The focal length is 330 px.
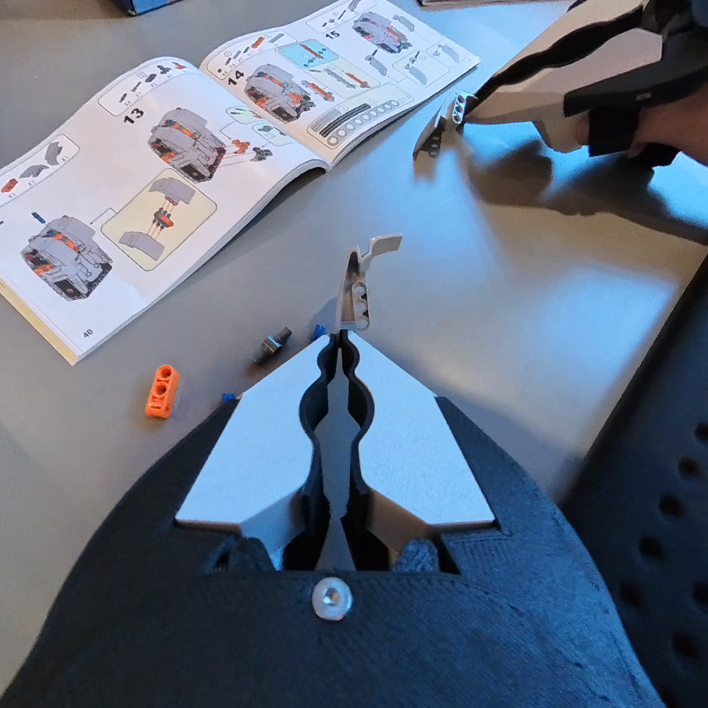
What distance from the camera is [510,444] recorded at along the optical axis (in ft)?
0.548

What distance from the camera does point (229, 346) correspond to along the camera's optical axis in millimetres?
166

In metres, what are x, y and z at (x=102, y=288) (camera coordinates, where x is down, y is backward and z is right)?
(-0.033, -0.166, -0.128)

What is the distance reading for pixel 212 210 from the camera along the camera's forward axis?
183 mm

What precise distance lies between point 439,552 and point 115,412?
0.496 feet

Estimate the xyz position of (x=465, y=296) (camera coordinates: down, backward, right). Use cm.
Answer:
(-3.3, -19.8, 6.4)

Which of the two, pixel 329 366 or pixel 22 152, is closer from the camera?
pixel 329 366

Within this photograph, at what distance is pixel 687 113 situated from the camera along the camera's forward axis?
0.200m

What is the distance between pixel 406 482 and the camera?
7.1 centimetres

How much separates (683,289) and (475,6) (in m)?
0.307

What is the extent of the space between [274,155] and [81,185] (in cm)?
10.9

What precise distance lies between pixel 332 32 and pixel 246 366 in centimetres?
28.6

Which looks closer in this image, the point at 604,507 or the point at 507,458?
the point at 507,458

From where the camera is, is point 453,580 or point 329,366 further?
point 329,366

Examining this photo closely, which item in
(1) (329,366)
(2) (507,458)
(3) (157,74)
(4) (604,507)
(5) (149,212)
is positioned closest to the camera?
(2) (507,458)

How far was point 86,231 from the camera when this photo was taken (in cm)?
17.6

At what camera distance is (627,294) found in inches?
8.45

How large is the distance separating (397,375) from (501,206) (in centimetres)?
18.2

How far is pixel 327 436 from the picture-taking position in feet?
0.512

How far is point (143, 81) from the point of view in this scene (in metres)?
0.204

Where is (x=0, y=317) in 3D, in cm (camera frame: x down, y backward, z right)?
(-1.7, -15.5, -17.1)

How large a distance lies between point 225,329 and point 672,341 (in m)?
0.241

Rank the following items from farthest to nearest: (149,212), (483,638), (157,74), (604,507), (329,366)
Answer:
(157,74)
(149,212)
(604,507)
(329,366)
(483,638)
